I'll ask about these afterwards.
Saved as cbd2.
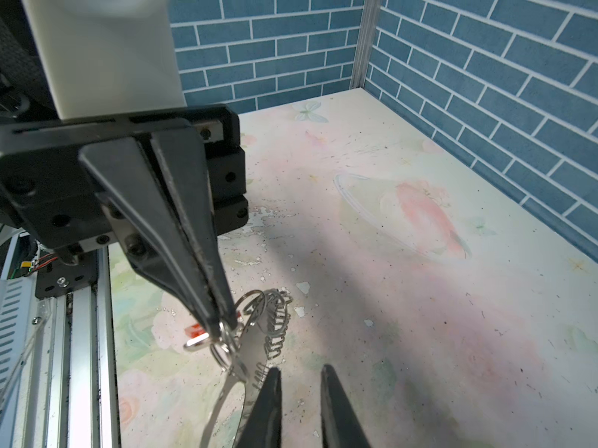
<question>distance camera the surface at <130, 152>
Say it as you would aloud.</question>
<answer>ten centimetres</answer>
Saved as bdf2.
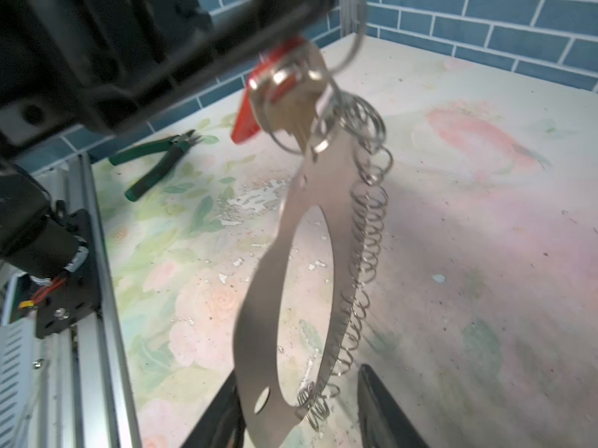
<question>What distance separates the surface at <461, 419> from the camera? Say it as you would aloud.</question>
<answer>nineteen centimetres</answer>
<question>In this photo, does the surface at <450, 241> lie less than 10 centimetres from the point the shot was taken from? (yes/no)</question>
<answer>no</answer>
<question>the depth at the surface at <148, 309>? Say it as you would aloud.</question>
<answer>twenty-nine centimetres</answer>
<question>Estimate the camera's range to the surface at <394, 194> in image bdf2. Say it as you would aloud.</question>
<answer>thirty-three centimetres</answer>
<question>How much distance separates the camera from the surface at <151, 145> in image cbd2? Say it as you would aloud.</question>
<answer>ten centimetres</answer>
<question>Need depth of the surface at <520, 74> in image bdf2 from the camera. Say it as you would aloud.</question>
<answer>forty-eight centimetres</answer>
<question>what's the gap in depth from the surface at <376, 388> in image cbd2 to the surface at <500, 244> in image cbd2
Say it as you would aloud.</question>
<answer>fifteen centimetres</answer>
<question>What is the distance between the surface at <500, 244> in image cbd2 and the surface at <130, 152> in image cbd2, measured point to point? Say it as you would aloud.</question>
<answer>fifty-five centimetres</answer>
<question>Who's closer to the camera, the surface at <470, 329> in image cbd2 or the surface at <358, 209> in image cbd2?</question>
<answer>the surface at <470, 329> in image cbd2</answer>
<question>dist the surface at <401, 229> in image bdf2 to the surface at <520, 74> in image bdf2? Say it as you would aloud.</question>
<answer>forty-three centimetres</answer>
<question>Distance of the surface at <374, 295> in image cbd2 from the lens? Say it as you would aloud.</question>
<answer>thirty-seven centimetres</answer>
